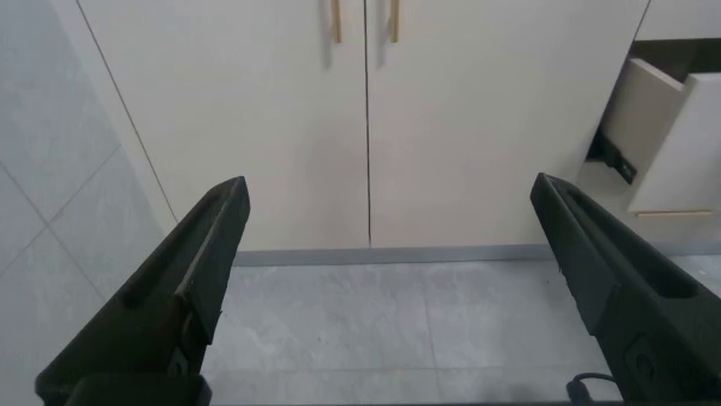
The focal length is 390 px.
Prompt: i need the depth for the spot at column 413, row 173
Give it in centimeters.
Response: 75.7 cm

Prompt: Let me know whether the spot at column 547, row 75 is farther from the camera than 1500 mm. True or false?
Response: false

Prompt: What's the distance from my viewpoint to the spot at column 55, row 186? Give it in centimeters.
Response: 56.6 cm

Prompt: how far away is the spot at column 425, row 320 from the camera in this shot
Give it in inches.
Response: 35.1 in

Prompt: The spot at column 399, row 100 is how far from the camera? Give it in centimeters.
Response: 65.6 cm

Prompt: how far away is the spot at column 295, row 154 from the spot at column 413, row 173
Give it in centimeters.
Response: 22.8 cm

